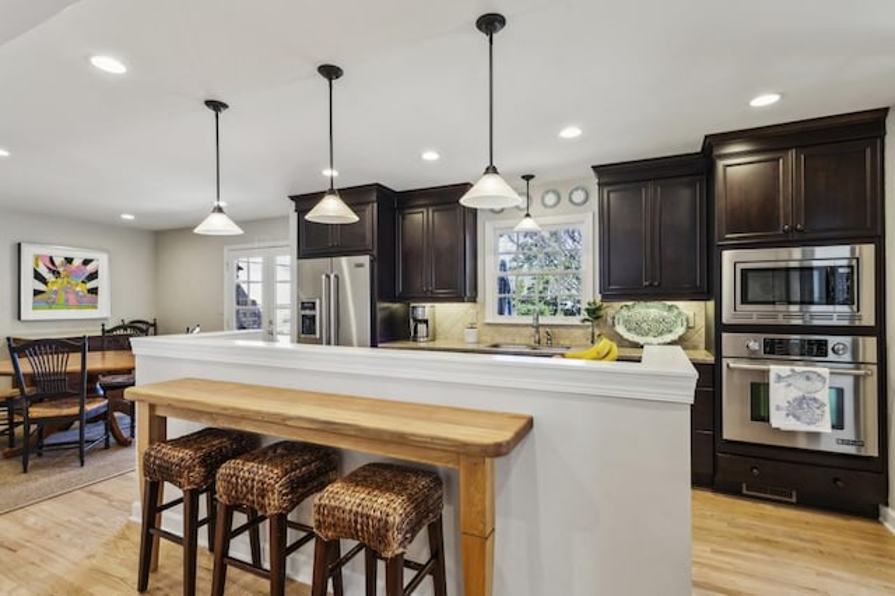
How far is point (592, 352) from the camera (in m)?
2.041
